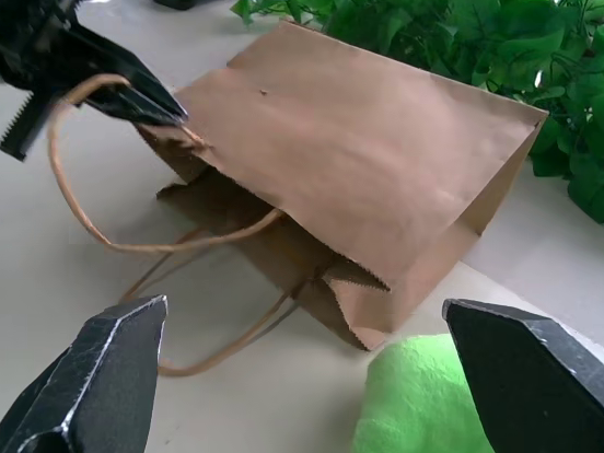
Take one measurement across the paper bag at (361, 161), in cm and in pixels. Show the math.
Physical span ≈ 22.3 cm
Edge pixels: (230, 60), (470, 246)
Apparent span = √((470 − 230)² + (246 − 60)²) = 304 px
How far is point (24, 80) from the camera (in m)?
0.241
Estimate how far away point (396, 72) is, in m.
0.288
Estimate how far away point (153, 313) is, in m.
0.094
